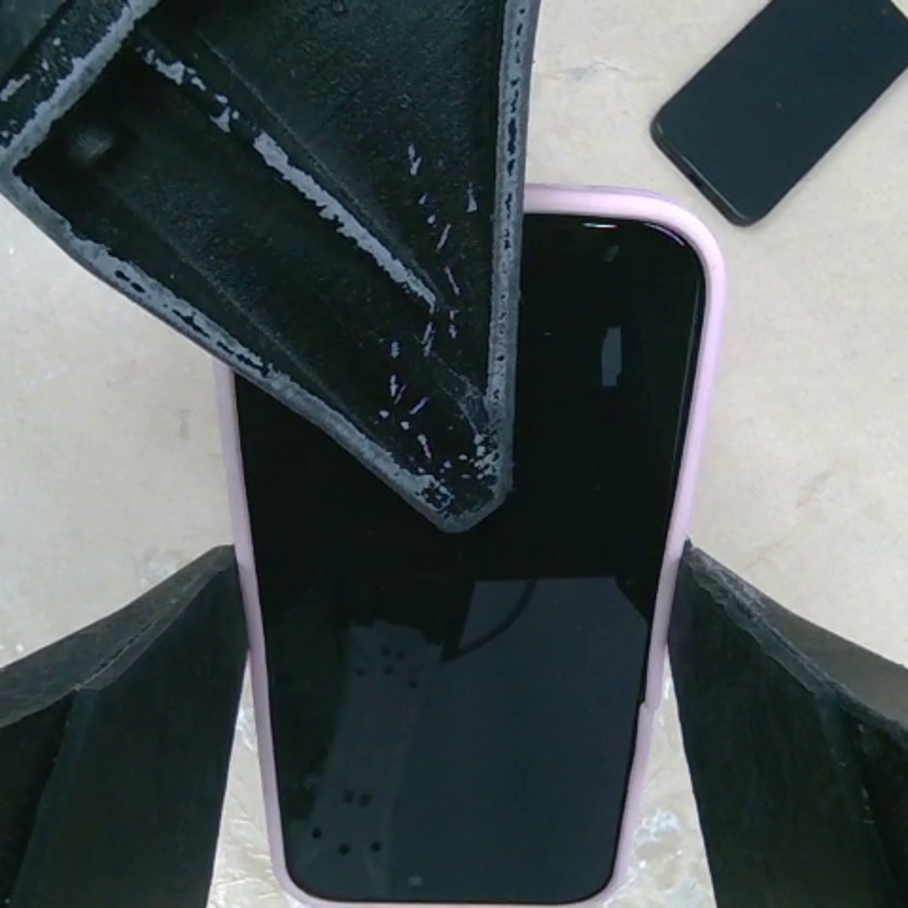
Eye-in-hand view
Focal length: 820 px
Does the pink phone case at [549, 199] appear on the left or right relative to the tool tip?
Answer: Right.
